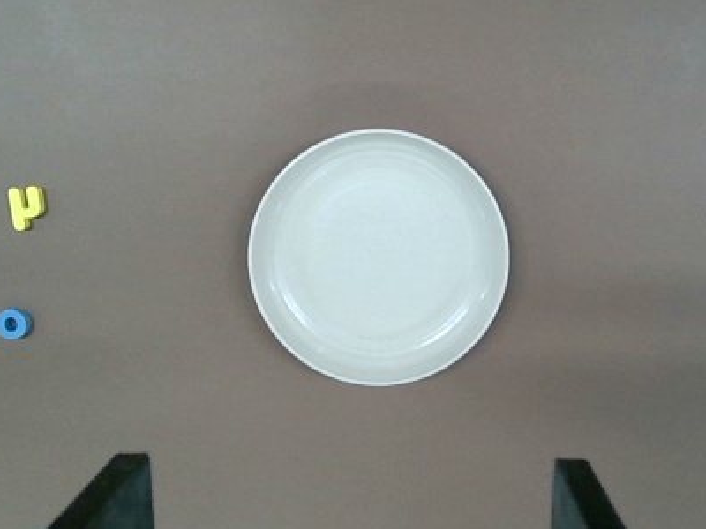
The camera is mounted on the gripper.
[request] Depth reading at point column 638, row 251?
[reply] About 52.9 centimetres
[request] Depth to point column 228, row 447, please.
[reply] About 58.2 centimetres
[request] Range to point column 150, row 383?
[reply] About 57.6 centimetres
